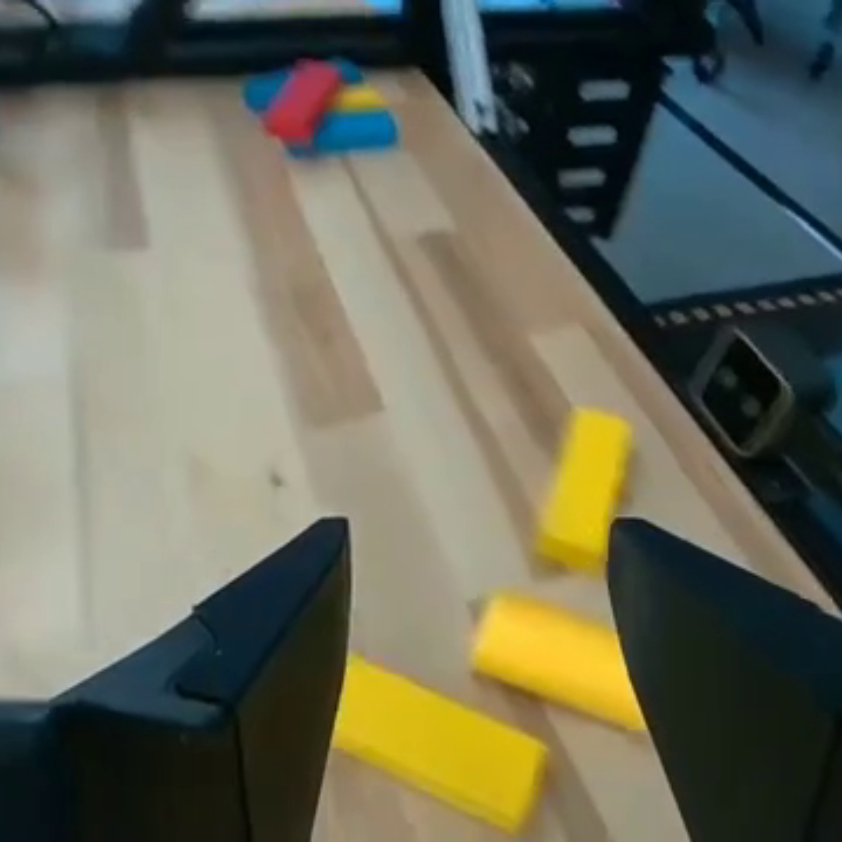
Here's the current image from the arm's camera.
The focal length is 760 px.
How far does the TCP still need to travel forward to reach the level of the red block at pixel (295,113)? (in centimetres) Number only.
43

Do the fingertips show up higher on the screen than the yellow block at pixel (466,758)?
yes

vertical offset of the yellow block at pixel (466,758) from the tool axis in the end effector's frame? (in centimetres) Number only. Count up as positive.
-12

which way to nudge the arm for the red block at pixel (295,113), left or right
left

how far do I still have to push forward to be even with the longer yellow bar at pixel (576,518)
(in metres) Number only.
0.17

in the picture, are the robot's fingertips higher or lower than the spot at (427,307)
lower

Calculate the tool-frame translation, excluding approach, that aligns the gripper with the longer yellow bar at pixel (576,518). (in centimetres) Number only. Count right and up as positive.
[5, -8]

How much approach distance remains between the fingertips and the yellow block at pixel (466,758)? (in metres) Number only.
0.08

